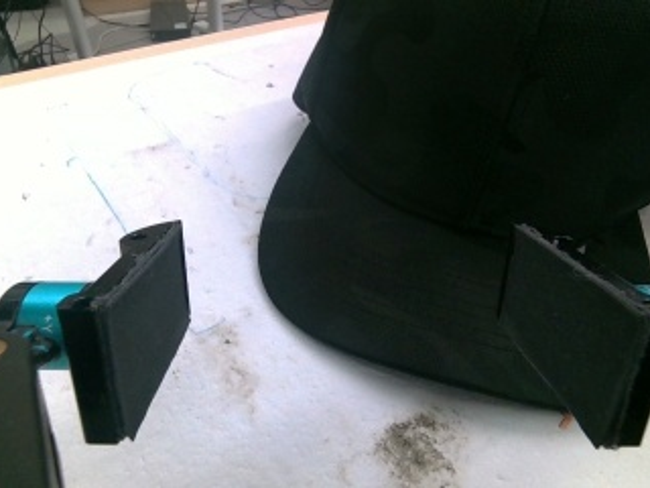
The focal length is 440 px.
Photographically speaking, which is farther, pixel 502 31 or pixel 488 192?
pixel 488 192

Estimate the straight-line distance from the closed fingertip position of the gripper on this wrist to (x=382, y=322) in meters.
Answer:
0.07

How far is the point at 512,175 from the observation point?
215 millimetres

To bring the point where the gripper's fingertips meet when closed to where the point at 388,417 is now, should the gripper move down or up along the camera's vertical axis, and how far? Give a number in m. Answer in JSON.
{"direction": "down", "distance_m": 0.053}

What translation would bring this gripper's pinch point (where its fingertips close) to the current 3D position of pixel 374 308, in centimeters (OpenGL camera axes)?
(1.6, -1.9, -7.2)

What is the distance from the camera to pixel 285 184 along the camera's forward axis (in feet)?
0.80

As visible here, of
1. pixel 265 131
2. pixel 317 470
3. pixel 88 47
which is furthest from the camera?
pixel 88 47

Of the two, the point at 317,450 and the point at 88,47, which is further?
the point at 88,47

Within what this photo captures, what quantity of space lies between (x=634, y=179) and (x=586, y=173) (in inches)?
0.94

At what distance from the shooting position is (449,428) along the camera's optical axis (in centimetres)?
15.4

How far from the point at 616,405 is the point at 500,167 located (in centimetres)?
16.3

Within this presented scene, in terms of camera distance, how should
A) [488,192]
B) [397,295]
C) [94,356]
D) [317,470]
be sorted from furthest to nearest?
[488,192]
[397,295]
[317,470]
[94,356]

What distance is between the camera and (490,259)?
8.40 inches

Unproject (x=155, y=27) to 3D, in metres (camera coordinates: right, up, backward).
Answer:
(-0.881, 1.123, -2.238)

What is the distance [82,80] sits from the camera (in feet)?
1.07

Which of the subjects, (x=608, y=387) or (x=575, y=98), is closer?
(x=608, y=387)

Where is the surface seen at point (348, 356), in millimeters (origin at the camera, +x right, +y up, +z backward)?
(9, -44, -171)

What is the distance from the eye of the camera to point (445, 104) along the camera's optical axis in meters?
0.21

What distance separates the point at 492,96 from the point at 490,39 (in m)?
0.02

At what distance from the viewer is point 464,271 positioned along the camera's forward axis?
0.675 ft

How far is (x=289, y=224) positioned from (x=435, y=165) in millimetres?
79

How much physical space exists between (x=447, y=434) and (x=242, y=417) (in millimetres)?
70

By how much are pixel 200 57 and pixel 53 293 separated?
349mm

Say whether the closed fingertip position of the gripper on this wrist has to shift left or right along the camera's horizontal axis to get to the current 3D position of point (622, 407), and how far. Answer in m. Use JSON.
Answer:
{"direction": "right", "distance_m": 0.041}

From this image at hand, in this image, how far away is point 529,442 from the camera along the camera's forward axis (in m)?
0.15

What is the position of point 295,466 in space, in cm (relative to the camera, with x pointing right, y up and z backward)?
(-1.0, -7.1, -14.0)

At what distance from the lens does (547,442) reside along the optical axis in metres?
0.15
